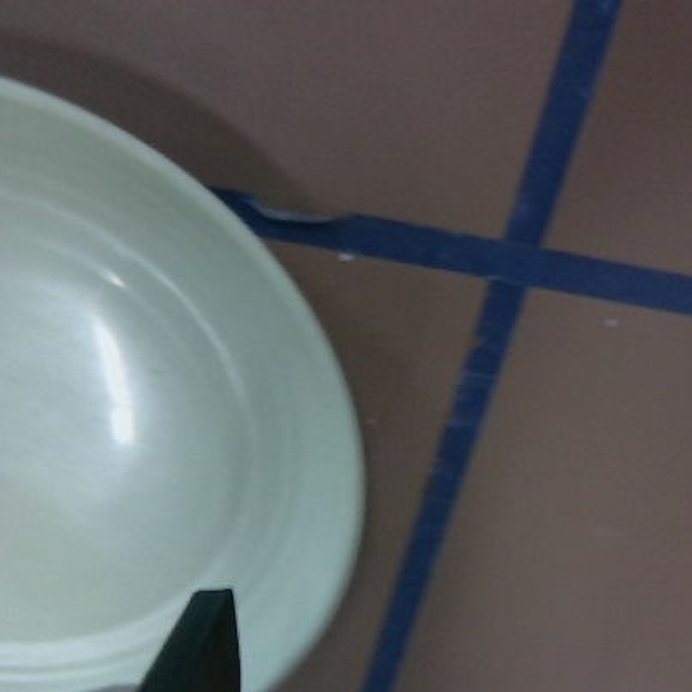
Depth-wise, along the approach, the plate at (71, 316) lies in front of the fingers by 0.037 meters.
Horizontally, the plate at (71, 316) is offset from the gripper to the left.
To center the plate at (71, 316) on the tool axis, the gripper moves 0.093 meters left and 0.053 meters up.
